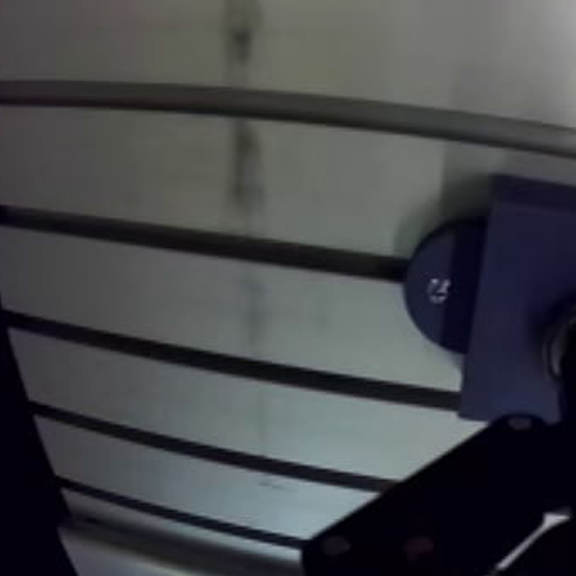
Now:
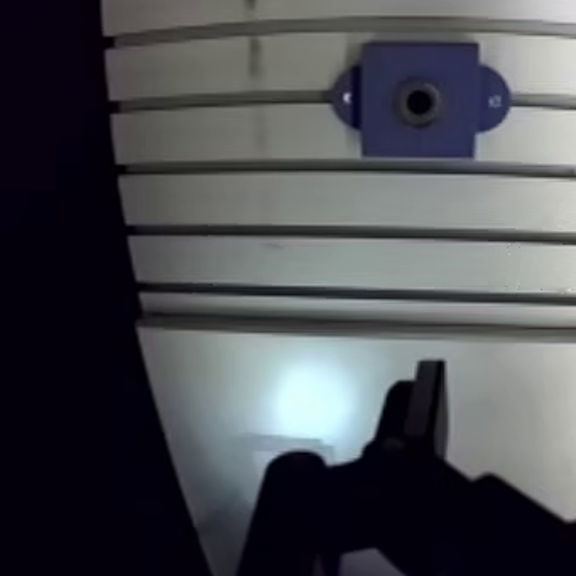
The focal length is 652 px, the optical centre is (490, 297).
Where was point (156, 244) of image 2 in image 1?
[78, 437]
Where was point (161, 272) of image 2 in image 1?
[91, 475]
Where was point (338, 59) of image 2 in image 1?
[422, 198]
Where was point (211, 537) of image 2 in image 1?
out of view
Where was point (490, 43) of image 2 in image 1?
out of view
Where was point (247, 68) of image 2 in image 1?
[229, 184]
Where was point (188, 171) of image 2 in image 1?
[123, 344]
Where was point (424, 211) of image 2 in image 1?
hidden
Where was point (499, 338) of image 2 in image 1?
out of view
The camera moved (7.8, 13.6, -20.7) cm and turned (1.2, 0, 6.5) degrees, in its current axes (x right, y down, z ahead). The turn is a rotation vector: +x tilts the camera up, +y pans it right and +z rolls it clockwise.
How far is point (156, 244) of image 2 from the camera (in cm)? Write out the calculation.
In image 1: (78, 437)
Lens distortion: too large to triangulate
Estimated depth ≈ 46.4 cm
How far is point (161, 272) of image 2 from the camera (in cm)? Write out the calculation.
In image 1: (91, 475)
Lens distortion: too large to triangulate
Estimated depth ≈ 47.5 cm
